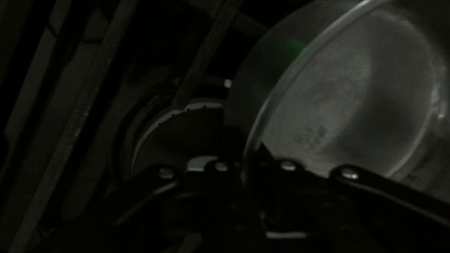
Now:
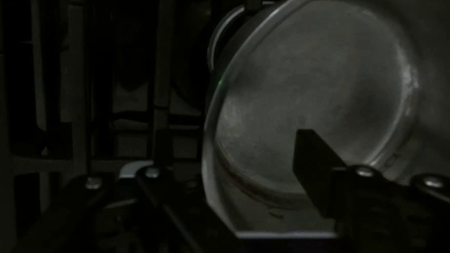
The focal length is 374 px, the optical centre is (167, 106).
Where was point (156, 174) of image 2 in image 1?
on the gripper
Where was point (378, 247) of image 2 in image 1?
on the gripper
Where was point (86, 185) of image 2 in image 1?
on the gripper
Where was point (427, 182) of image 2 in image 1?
on the gripper
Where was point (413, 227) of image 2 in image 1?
on the gripper
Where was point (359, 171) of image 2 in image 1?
on the gripper
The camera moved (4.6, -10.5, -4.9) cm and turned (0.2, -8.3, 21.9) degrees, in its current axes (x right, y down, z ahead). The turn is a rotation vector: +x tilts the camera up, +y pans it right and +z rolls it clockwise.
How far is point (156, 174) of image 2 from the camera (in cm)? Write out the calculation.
Match in image 1: it moves with the camera, so can't triangulate
Estimated depth ~ 12.3 cm
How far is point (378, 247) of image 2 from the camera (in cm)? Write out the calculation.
Match in image 1: it moves with the camera, so can't triangulate
Estimated depth ~ 8.1 cm
